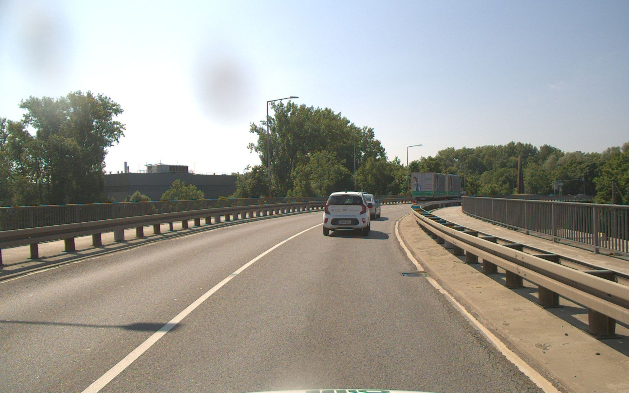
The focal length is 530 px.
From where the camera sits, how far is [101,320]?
20.4ft

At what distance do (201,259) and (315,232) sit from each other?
8.60m

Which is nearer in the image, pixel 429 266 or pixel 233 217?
pixel 429 266

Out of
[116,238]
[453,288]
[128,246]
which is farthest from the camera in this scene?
[116,238]

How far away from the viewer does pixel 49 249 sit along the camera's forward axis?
13.3m

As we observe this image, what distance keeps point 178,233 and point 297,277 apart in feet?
32.8

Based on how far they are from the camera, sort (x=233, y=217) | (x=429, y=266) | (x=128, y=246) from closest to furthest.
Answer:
(x=429, y=266) < (x=128, y=246) < (x=233, y=217)

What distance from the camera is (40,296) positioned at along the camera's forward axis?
7.75 metres

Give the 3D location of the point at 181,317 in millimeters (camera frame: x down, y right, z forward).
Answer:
(1435, -1668, 6406)

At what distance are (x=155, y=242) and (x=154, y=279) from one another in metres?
6.74

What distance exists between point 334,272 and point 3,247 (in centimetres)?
617

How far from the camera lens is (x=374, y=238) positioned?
17471mm

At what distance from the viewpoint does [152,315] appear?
256 inches

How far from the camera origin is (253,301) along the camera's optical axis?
745 centimetres

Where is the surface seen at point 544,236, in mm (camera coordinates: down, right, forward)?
(1141, 6180, 14545)

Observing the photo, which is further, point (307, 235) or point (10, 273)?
point (307, 235)

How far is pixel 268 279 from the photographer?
30.6 ft

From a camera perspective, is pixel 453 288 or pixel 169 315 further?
pixel 453 288

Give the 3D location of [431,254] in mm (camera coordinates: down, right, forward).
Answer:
(1361, 2611, 12314)

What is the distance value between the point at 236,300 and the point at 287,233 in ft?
38.2

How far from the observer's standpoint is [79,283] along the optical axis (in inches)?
345

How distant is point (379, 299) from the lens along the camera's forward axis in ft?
25.0

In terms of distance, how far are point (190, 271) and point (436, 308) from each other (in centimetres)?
504
